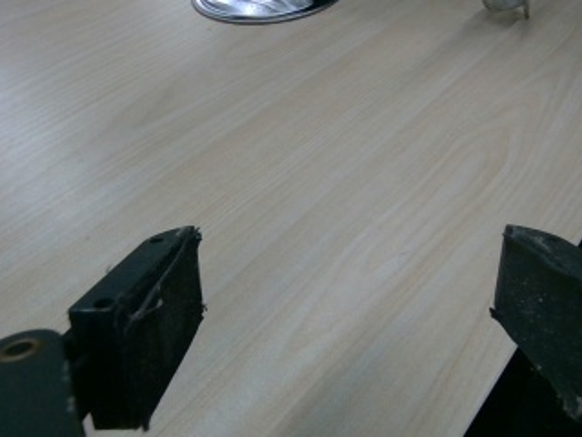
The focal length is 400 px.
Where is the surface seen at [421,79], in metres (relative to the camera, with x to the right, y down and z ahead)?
(0.089, -0.095, 0.264)

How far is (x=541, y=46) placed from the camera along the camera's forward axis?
0.913ft

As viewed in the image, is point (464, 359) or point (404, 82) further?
point (404, 82)

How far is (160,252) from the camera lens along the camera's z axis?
0.278ft

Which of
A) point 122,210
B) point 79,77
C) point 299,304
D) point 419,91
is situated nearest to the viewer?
point 299,304

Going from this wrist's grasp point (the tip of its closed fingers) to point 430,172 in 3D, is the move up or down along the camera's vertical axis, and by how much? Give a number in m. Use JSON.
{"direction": "up", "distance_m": 0.032}

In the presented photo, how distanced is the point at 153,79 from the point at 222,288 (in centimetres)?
18.7

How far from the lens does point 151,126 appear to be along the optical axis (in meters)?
0.25

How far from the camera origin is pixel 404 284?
16.7cm

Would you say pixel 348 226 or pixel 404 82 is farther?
pixel 404 82

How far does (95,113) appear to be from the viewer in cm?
26.9

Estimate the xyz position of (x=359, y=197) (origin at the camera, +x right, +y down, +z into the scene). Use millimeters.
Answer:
(35, -11, 201)

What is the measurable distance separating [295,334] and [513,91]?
0.21m

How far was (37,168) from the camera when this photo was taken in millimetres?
238

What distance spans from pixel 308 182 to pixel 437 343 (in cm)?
10.3

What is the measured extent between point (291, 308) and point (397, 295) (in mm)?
45

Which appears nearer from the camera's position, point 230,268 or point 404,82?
point 230,268

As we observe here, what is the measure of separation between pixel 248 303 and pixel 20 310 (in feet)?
0.33

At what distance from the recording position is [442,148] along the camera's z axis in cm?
21.8

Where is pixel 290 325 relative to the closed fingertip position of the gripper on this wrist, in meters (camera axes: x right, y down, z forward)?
(-0.018, 0.036, 0.049)

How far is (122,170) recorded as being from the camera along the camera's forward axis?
231 millimetres

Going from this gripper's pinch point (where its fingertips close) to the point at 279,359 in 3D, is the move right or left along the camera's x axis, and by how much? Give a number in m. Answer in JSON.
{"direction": "left", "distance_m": 0.022}

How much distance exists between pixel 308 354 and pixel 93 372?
0.10m

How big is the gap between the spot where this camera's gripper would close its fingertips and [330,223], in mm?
80

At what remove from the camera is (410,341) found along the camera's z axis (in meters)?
0.15

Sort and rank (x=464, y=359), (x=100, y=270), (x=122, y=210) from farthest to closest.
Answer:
1. (x=122, y=210)
2. (x=100, y=270)
3. (x=464, y=359)

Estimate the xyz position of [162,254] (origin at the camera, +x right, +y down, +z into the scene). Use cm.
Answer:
(-2.6, 0.7, 8.4)
